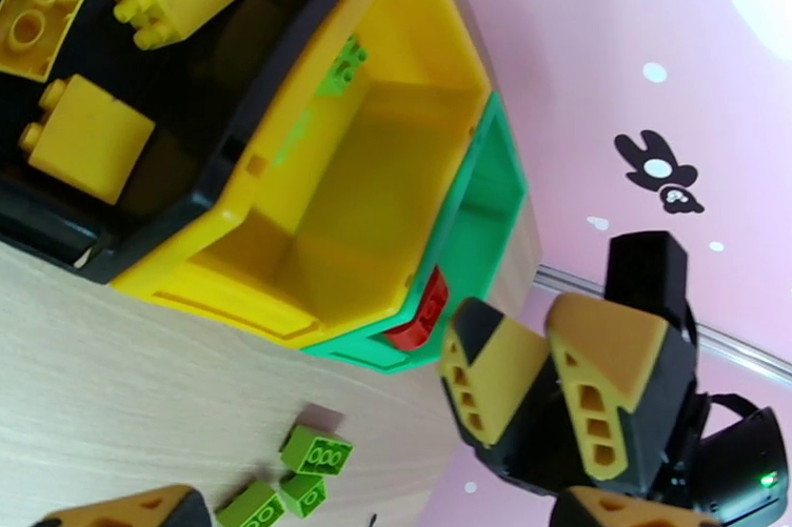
Q: Can you tell me whether the green brick at 248,518 is within 0.54 meters of the gripper's fingertips in a straight line?
A: Yes
Q: Can you tell me whether the yellow bin at 303,256 is within 0.4 meters of the gripper's fingertips in a straight line?
A: Yes
